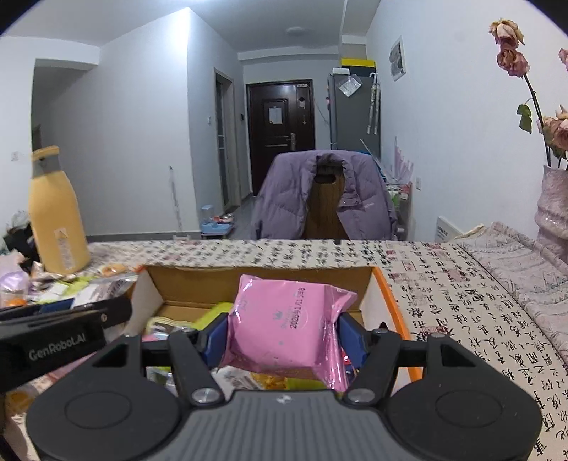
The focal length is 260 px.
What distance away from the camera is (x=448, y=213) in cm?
121.4

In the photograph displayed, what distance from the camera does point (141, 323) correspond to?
31.8cm

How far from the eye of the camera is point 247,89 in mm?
4029

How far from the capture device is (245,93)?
4061 mm

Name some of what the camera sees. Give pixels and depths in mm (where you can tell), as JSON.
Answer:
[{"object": "vase", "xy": [556, 212]}, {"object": "cardboard box", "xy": [390, 305], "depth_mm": 246}, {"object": "patterned tablecloth", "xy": [443, 283], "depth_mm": 396}, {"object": "tabletop", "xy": [461, 283], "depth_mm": 390}, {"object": "pink packet", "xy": [284, 319], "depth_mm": 133}]

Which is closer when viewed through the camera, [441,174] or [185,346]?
[185,346]

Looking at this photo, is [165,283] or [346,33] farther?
[346,33]

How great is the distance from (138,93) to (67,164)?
59.69 inches

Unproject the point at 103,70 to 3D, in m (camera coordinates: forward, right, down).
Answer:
(2.028, -2.230, -2.289)

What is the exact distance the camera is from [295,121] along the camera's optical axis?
13.881 ft

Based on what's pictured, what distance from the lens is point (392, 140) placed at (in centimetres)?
214.8

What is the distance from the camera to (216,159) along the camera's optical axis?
10.506 feet

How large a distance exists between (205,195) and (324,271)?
287.0 cm

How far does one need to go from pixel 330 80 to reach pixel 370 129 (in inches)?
28.64

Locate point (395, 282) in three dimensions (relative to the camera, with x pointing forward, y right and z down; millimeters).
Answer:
(416, 186, 43)

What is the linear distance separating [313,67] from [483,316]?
4805 millimetres

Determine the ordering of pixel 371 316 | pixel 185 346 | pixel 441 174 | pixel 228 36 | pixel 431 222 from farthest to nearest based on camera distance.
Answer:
pixel 228 36, pixel 431 222, pixel 441 174, pixel 371 316, pixel 185 346

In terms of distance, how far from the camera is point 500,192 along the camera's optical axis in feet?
2.401
